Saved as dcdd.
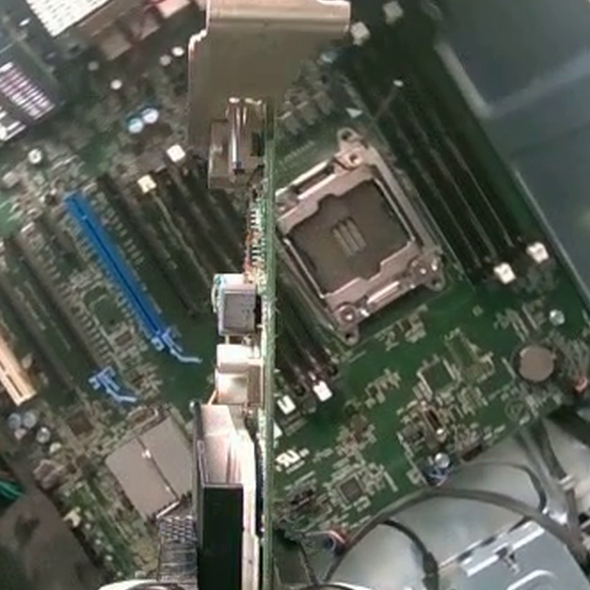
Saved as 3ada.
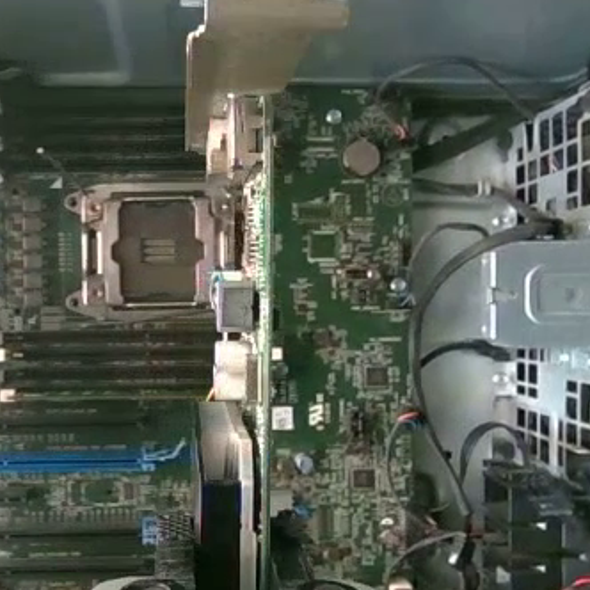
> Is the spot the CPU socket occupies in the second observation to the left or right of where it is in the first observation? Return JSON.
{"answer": "left"}
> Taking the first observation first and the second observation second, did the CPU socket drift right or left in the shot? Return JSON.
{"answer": "left"}
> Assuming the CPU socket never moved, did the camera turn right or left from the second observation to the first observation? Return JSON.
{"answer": "left"}
